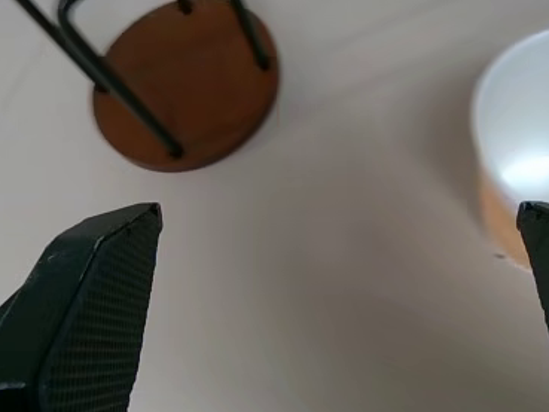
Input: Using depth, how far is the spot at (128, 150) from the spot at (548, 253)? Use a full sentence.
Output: The estimated distance from the spot at (548, 253) to the spot at (128, 150) is 265 millimetres.
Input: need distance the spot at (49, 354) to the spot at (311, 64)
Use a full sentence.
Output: The 3D distance between the spot at (49, 354) and the spot at (311, 64) comes to 277 millimetres.
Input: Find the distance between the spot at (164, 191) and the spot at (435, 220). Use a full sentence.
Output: The segment joining the spot at (164, 191) and the spot at (435, 220) has a length of 143 millimetres.
